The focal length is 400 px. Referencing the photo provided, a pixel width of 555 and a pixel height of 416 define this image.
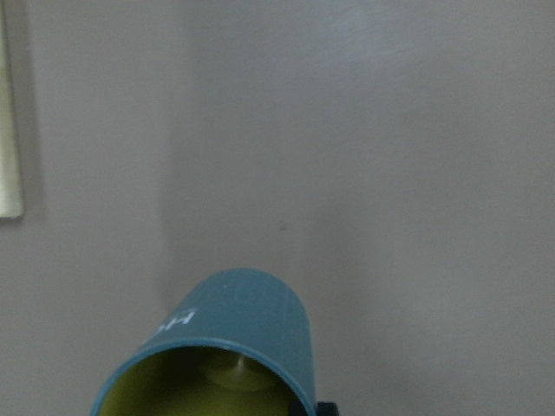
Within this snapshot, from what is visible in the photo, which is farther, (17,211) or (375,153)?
(17,211)

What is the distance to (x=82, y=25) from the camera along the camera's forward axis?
29.7cm

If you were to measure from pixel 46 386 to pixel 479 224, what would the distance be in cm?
34.5

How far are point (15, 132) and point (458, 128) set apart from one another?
31.2 centimetres

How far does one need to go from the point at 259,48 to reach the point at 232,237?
0.438ft

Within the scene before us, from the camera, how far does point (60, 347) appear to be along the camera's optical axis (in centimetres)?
31.4

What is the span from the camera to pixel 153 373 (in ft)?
0.555

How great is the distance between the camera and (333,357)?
27.8cm

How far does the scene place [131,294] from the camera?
0.302 meters

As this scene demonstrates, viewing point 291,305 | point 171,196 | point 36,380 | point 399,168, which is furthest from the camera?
point 36,380

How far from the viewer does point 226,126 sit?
0.284 m

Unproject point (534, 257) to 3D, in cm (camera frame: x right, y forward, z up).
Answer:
(16.3, 25.4, -3.3)

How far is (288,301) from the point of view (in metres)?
0.188

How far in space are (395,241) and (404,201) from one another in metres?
0.027

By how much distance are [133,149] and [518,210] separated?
0.266m

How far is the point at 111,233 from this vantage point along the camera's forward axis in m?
0.302

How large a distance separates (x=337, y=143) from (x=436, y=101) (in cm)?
6.8

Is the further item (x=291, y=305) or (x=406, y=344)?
(x=406, y=344)

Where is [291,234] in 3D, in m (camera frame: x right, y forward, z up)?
(0.009, 0.280, -0.019)

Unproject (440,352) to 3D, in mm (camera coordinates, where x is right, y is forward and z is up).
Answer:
(107, 266, -97)

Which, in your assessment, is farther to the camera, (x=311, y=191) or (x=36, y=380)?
(x=36, y=380)

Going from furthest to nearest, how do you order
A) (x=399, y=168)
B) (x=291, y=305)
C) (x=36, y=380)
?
(x=36, y=380), (x=399, y=168), (x=291, y=305)

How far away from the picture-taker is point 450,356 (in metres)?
0.265
